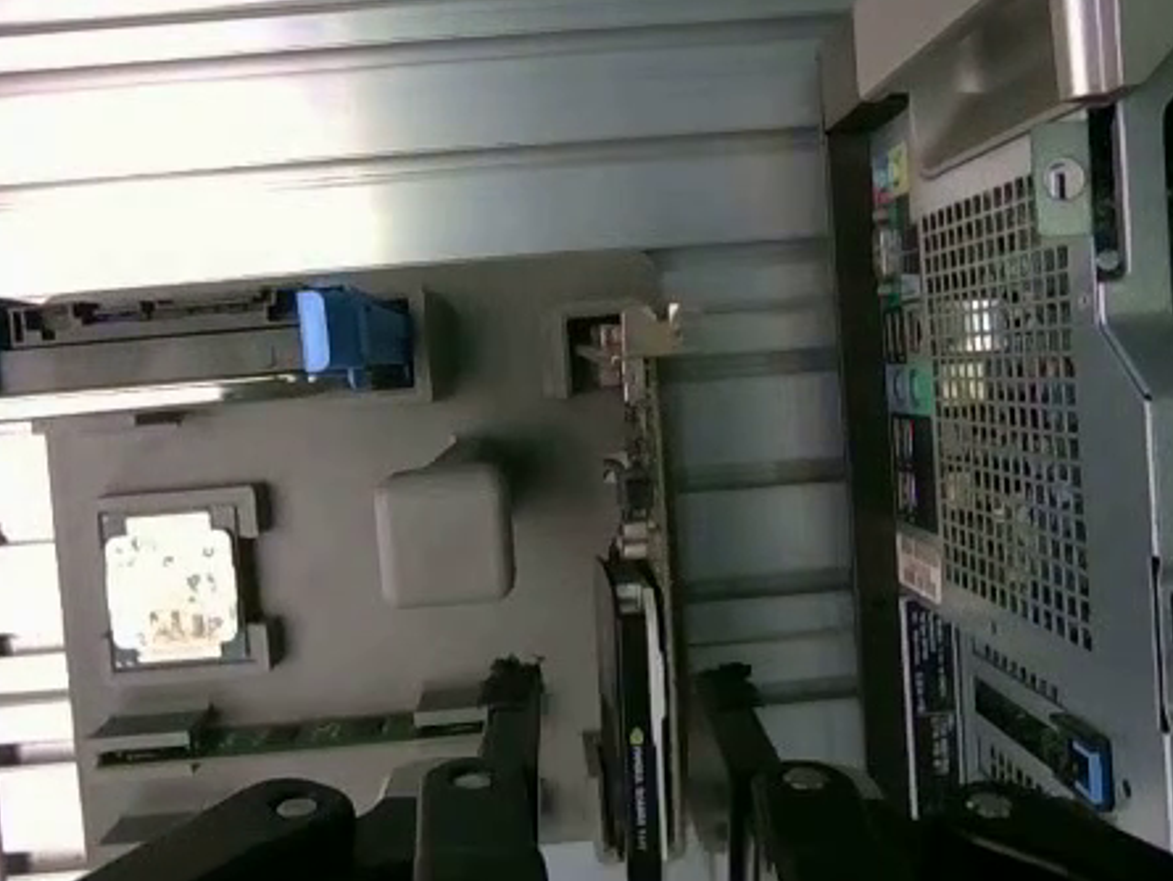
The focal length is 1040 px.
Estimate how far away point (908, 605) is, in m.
0.358
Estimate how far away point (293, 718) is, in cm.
36.7
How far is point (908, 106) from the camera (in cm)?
31.9
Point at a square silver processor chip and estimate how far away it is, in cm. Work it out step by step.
Position in the image: (172, 581)
Opposite edges: (167, 514), (179, 661)
Size in pixels = √((179 - 167)² + (661 - 514)²) = 147 px
True size ≈ 5.0 cm
Depth = focal length × true size / size in pixels = 1040 × 5.0 / 147 = 35.4 cm
